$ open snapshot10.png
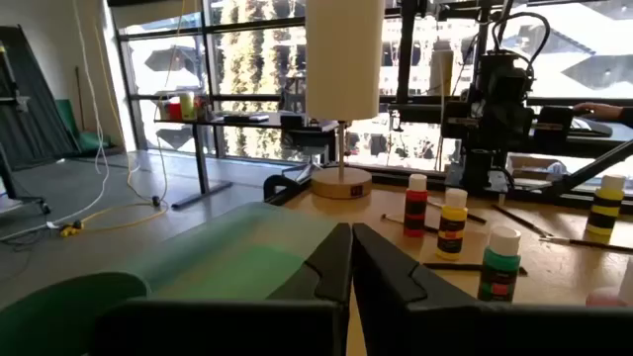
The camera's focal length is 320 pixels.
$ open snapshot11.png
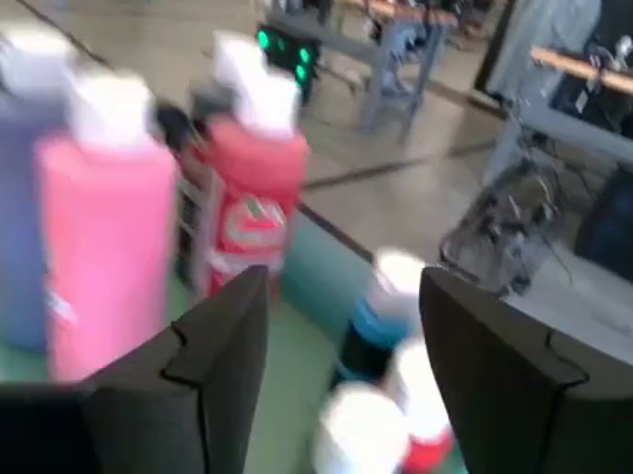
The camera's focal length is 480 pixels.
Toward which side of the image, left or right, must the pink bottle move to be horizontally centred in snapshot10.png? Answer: Left
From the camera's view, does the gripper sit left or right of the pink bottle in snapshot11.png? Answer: Right
